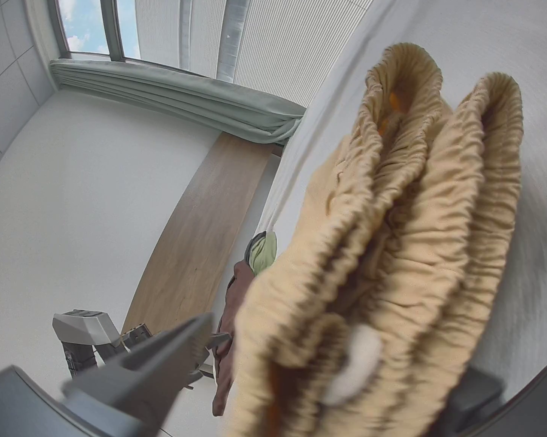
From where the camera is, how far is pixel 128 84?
1.065 m

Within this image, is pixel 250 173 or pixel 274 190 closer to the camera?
pixel 274 190

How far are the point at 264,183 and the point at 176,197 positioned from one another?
0.542m

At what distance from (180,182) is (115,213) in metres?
0.442

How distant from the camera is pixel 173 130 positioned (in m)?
1.266

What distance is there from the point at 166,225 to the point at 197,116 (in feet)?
2.525

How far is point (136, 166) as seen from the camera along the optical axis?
1.111m

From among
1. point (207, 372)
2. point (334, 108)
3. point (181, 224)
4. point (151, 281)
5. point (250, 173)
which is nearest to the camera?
point (334, 108)

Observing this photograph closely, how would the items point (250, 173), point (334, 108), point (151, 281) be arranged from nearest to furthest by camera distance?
point (334, 108) → point (151, 281) → point (250, 173)

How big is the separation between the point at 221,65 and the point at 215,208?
0.889 metres

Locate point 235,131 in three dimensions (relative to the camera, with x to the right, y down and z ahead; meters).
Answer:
(-0.256, -0.576, 1.226)

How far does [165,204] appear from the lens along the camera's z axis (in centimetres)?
107.2

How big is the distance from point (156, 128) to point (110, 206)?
2.163 feet

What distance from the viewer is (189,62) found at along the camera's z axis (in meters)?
1.011

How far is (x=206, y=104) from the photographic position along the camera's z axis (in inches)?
44.34

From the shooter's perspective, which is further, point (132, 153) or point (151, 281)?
point (132, 153)

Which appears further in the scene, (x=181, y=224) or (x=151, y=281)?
(x=181, y=224)

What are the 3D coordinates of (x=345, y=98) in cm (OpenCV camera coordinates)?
(14.0, -23.7, 33.5)

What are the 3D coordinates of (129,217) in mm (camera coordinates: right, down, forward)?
(-843, -2, 995)

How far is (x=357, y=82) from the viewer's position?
0.294m

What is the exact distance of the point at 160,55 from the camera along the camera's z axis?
3.264 feet

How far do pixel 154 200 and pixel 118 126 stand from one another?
772mm

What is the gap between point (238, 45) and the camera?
864 mm
